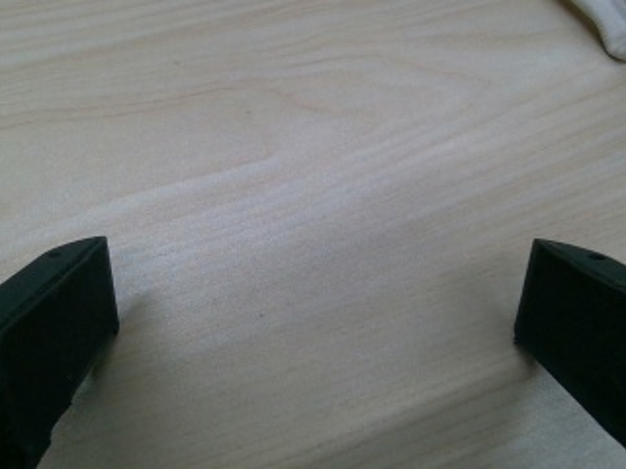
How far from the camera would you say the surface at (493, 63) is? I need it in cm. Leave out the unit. 14.1
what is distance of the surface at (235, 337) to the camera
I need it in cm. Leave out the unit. 9.7
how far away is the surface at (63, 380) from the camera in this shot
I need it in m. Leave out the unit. 0.067
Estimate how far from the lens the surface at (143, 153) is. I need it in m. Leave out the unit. 0.117
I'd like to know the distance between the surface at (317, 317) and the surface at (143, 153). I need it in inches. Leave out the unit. 2.7
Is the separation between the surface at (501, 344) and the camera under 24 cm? Yes
